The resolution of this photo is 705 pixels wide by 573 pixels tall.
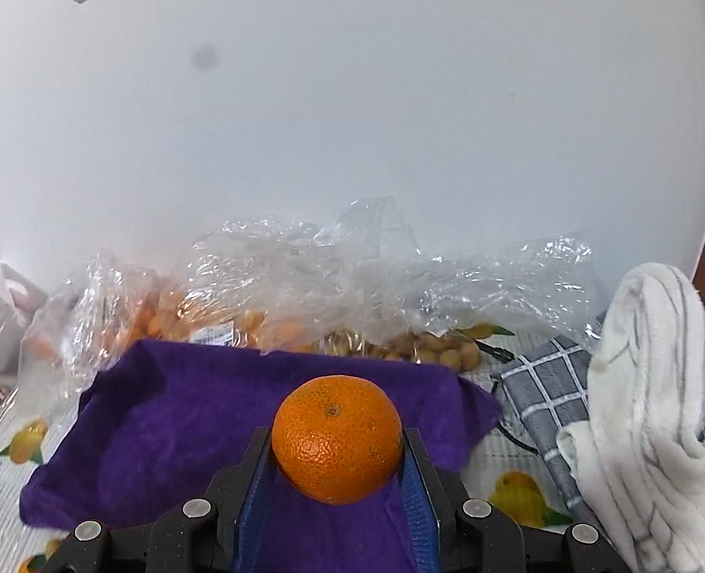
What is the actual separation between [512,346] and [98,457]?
0.44 m

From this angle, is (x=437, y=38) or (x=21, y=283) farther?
(x=21, y=283)

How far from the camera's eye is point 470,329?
387mm

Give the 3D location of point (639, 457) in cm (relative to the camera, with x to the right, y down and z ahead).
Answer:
(20.2, 10.7, 17.9)

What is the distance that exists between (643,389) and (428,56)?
13.39 inches

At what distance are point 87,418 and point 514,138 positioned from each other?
496mm

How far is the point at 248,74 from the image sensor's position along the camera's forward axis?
332mm

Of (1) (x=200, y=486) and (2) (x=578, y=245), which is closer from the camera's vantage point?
(1) (x=200, y=486)

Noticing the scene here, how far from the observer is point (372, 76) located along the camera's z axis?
32.5cm

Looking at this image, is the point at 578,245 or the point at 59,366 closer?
the point at 578,245

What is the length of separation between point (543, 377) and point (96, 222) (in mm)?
571

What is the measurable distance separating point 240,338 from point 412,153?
0.836 feet

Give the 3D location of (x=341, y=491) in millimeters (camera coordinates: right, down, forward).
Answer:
(-3, 56, 90)

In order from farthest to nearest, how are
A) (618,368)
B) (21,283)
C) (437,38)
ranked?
1. (21,283)
2. (437,38)
3. (618,368)

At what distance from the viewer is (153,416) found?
30.1 cm

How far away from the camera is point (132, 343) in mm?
344

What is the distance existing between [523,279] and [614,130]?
230 mm

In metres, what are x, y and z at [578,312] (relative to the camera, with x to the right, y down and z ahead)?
(0.183, 0.015, 0.261)

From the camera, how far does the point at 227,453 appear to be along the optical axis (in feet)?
0.89

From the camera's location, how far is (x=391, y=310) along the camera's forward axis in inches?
12.09

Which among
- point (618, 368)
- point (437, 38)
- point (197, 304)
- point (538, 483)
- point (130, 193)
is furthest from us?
point (130, 193)

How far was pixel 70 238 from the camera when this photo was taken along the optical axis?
0.45 meters

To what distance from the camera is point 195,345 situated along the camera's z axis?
1.134 feet
